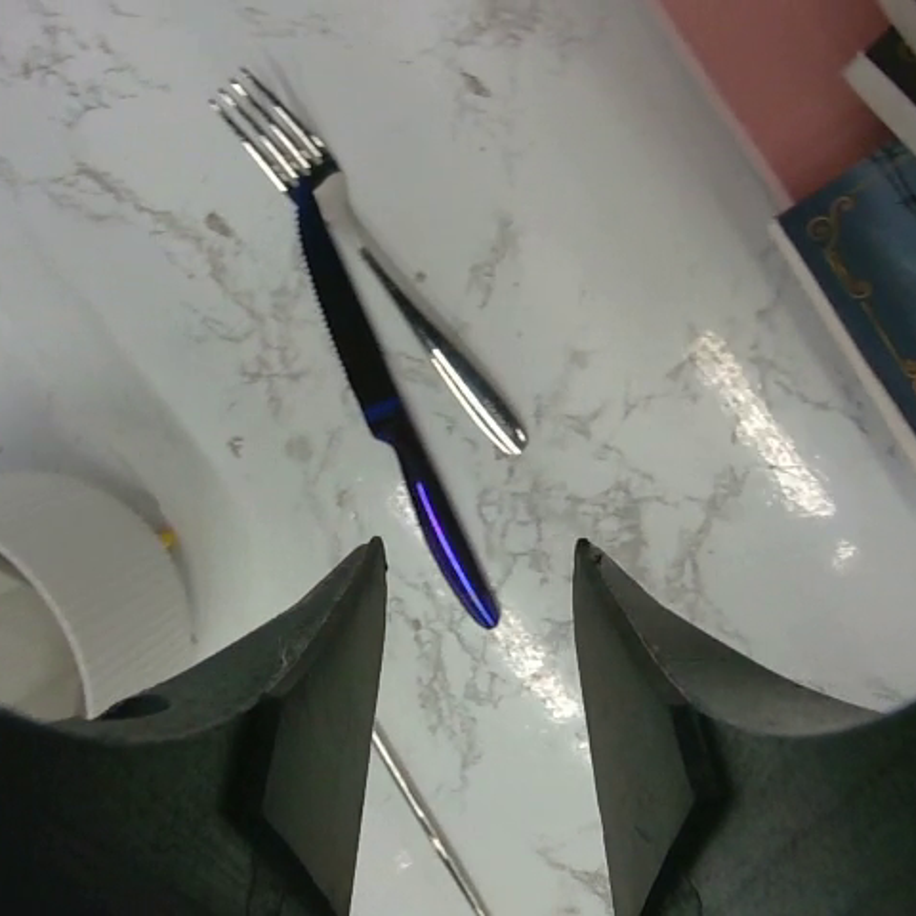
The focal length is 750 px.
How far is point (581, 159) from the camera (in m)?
0.306
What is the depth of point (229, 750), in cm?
6.0
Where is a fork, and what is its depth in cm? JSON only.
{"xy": [285, 147], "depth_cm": 32.3}
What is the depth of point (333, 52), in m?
0.313
